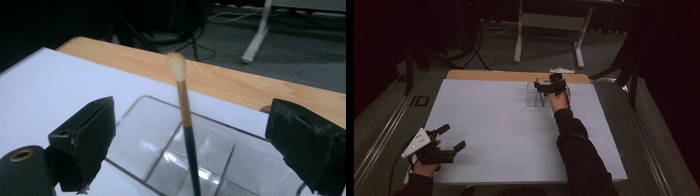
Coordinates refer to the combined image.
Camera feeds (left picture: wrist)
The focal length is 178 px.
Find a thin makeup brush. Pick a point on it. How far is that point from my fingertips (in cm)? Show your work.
Where the fingertips would meet: pixel (186, 108), depth: about 11.2 cm
Thin makeup brush: pixel (185, 118), depth: about 13.5 cm
Forward = object depth - fingertip depth = 13.5 - 11.2 = 2.3 cm
Right of the fingertips: about 0.1 cm
Down from the fingertips: about 0.9 cm
Total distance = sqrt(forward^2 + right^2 + down^2) = sqrt(2.3^2 + 0.1^2 + 0.9^2) = 2.5 cm
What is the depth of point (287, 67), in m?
1.199
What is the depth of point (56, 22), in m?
1.028
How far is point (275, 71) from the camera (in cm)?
118.9
